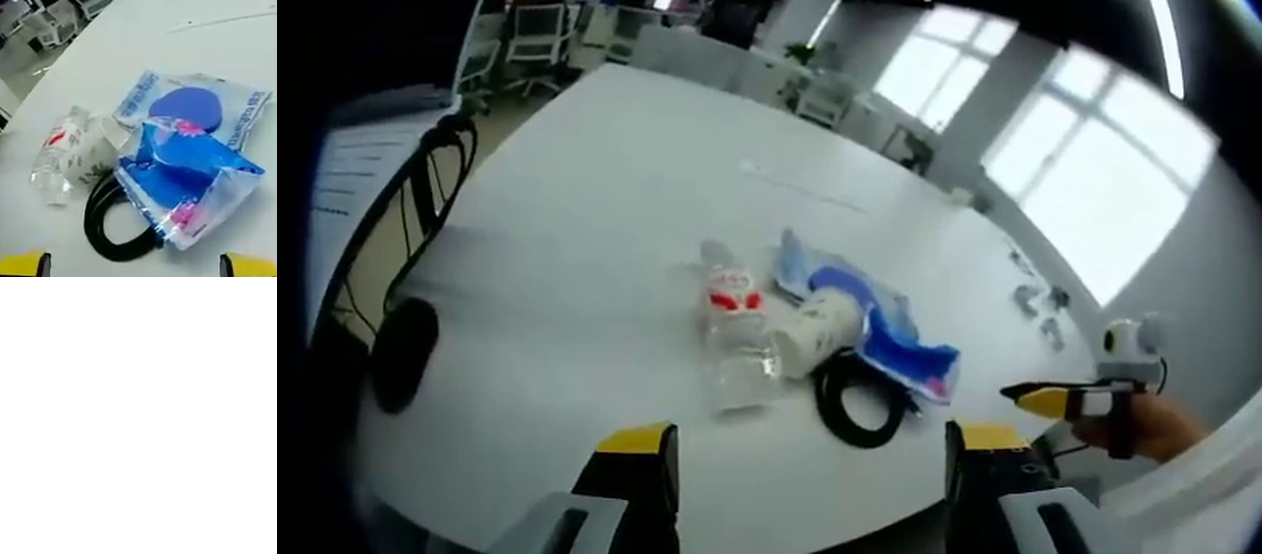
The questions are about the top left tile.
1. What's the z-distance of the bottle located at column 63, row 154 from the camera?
Around 32.2 centimeters.
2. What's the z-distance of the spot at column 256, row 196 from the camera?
Around 21.9 centimeters.
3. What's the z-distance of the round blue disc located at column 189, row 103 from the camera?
Around 33.5 centimeters.
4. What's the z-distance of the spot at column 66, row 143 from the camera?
Around 34.4 centimeters.
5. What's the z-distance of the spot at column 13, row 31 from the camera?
Around 469.4 centimeters.
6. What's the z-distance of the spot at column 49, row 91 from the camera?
Around 65.8 centimeters.
